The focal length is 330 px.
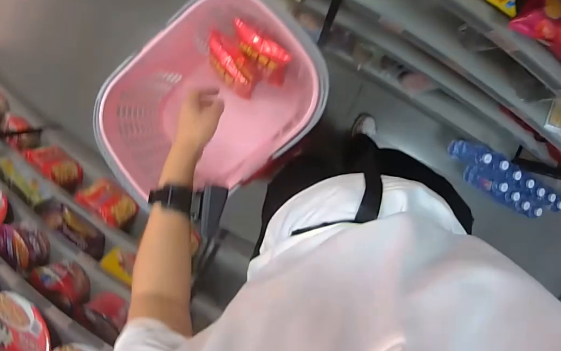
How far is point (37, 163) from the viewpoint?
3.168ft

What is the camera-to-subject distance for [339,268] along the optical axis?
0.241 m

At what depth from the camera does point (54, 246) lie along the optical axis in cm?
74.6

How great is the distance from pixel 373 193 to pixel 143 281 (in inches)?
11.01

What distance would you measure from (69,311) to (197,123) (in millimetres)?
600

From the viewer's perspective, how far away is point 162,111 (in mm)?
746

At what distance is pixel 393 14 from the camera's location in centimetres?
59.5

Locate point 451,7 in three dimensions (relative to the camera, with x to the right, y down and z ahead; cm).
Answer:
(25.5, -24.2, 40.0)

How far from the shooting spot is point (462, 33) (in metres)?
0.583

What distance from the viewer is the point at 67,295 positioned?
0.647 meters

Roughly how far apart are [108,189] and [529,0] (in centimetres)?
131.0

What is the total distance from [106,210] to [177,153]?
0.789 m

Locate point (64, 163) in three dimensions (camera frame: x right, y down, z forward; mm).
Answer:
(-820, -15, 1074)

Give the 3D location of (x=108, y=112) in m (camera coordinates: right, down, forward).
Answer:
(-0.335, -0.111, 0.579)

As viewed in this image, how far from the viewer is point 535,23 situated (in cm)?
34.1

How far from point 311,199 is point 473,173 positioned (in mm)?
1126

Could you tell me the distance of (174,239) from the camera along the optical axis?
0.369 metres
